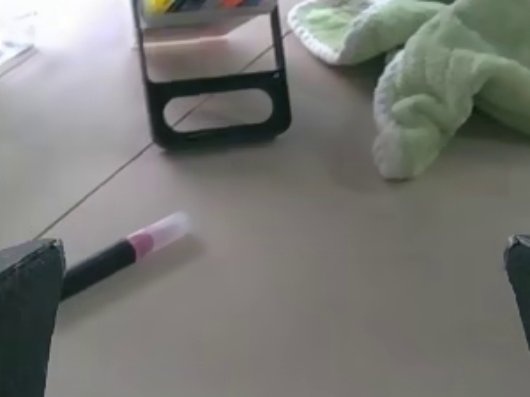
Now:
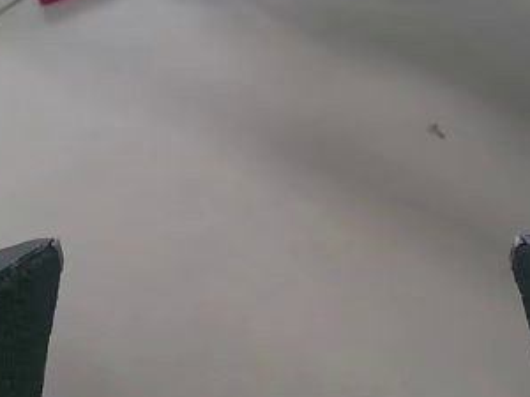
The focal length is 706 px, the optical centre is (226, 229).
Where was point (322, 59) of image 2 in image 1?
out of view
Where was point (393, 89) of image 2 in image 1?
out of view
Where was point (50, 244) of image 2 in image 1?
on the gripper
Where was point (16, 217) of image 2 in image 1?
out of view
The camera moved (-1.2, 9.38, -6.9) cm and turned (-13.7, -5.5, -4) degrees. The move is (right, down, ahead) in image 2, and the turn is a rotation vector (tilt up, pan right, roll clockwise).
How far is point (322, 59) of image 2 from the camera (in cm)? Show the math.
Same point in image 1: out of view, so can't triangulate
Depth ≈ 30.8 cm
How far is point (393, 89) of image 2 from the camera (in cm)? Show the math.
Same point in image 1: out of view, so can't triangulate
Depth ≈ 29.8 cm
